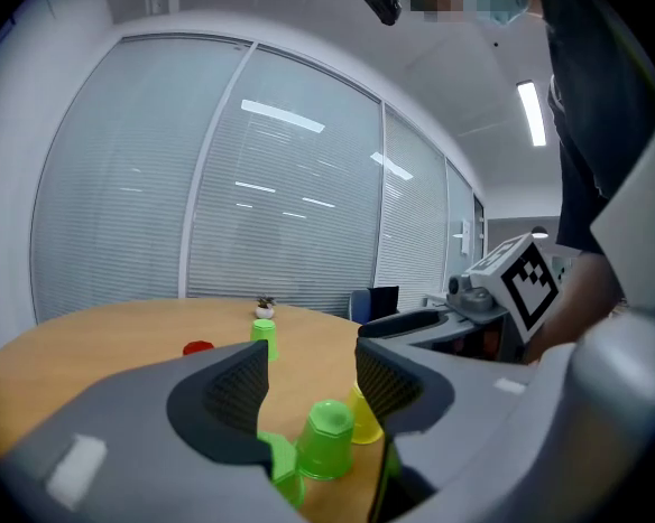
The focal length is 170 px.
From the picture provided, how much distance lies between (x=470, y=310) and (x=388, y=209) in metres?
1.16

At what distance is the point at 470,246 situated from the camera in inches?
84.35

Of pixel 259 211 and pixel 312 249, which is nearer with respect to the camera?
pixel 259 211

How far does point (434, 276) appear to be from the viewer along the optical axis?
155.8 centimetres

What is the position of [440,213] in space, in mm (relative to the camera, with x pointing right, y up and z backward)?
(1186, 502, -1573)

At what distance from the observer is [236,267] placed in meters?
0.71

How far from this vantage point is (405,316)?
0.19 metres

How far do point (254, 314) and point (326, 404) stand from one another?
19.53 inches

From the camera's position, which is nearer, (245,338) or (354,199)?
(245,338)

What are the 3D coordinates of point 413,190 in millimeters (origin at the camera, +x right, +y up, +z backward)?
(739, 603, -1312)

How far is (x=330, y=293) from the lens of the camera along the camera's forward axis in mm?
966

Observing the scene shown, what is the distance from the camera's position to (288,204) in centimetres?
81.2

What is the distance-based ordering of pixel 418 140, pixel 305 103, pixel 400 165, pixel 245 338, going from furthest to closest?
pixel 418 140 > pixel 400 165 > pixel 305 103 > pixel 245 338

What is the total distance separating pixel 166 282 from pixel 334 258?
0.85 m

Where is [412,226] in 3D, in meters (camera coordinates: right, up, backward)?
(0.701, 0.286, -1.313)

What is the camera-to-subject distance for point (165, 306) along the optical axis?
0.44 metres

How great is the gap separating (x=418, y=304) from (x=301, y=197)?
1361 millimetres

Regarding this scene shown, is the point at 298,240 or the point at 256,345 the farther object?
the point at 298,240

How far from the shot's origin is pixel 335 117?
2.982 ft

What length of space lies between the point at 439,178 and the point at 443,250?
2.577 ft

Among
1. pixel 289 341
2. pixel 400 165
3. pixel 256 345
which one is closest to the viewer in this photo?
pixel 256 345

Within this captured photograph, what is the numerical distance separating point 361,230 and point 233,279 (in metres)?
0.78

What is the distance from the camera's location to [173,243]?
55.6cm
